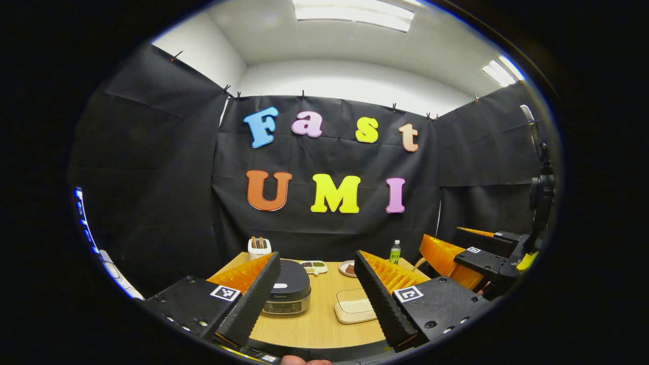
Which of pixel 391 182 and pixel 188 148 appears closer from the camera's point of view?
pixel 188 148

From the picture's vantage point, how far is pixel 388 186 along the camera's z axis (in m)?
1.108

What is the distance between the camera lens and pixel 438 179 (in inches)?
41.23

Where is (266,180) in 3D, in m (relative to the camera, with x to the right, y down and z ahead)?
(-0.372, -0.037, 1.015)

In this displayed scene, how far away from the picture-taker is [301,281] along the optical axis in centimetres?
41.0

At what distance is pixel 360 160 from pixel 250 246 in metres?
0.929

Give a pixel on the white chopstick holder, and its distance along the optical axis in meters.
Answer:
[259, 248], 0.732 meters

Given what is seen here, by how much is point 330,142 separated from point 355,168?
0.264 meters

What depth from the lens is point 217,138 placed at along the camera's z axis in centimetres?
94.4

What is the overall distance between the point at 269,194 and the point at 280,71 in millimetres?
1497

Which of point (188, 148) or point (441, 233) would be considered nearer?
point (188, 148)

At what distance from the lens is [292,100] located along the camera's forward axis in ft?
3.559

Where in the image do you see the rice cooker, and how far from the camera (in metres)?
(288, 294), 0.336 metres

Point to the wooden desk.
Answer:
(319, 324)

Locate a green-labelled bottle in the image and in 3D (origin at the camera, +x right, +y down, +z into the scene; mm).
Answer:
(395, 252), at (396, 415, 756)

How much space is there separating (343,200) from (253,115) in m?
0.965

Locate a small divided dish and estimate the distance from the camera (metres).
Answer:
[314, 266], 0.792 metres

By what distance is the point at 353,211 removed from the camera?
1.077 metres

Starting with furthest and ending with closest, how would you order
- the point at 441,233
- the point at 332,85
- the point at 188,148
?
the point at 332,85
the point at 441,233
the point at 188,148

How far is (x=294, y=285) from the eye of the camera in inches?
15.01

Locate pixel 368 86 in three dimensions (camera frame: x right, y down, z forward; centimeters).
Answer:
(44.8, -109.8, 126.0)

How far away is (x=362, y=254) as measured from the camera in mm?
129
